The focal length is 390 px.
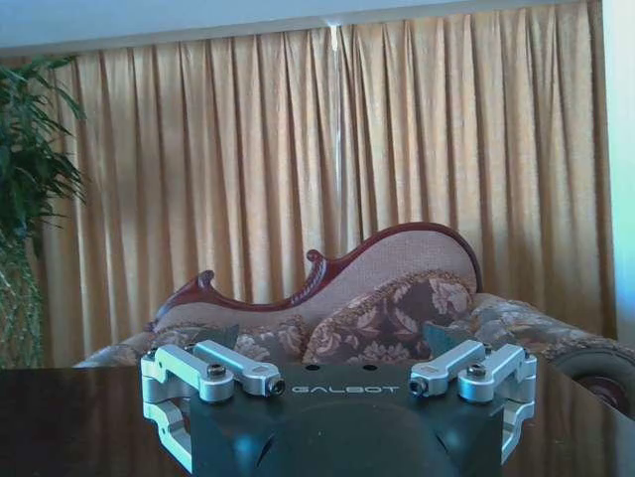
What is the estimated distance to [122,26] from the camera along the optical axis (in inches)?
86.44

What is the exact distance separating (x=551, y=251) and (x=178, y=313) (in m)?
2.238

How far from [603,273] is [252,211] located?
2.202 m

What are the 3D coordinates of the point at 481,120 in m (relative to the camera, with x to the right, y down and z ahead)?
(1.057, -0.755, 2.427)

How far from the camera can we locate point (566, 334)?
110.2cm

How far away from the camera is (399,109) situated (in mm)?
2470

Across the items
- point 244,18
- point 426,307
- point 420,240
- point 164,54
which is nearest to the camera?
point 426,307

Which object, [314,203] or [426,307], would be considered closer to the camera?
[426,307]

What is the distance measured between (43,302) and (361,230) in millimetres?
2206

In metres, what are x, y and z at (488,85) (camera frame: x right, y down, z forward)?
(1.100, -0.972, 2.420)

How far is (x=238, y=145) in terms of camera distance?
2.519m

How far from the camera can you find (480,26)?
2.418 metres

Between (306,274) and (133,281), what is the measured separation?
117.6cm

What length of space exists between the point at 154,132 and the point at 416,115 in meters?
1.714

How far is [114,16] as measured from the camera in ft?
6.821

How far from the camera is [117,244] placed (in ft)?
8.530

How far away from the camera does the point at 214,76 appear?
2.523 metres

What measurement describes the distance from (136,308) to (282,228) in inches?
45.10

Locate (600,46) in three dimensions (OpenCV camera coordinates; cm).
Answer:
(173.6, -117.6, 233.0)

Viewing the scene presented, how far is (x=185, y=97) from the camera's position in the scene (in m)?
2.541

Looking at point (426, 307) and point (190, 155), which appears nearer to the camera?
point (426, 307)

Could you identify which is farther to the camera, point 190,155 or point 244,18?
point 190,155

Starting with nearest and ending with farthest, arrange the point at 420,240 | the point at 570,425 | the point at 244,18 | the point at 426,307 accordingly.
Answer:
the point at 570,425
the point at 426,307
the point at 420,240
the point at 244,18
